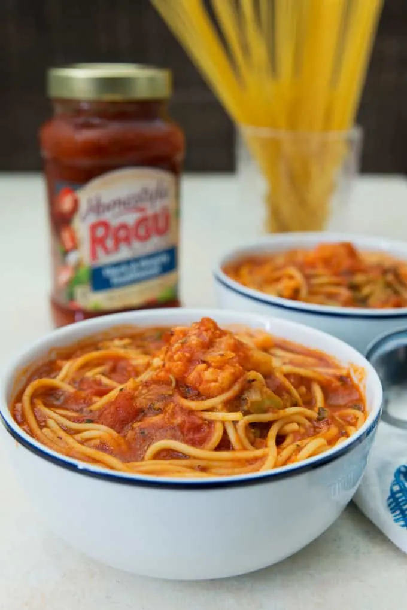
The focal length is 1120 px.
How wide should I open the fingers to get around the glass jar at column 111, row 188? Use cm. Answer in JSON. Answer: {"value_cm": 8.4}
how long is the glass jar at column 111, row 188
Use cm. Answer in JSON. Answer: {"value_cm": 16.0}
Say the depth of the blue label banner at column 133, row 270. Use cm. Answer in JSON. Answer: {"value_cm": 73.6}
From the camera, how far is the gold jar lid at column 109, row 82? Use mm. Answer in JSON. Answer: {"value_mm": 690}
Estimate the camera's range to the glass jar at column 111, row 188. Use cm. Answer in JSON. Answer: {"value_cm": 71.0}
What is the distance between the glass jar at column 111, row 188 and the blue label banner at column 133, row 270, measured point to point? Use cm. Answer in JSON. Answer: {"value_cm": 5.9}
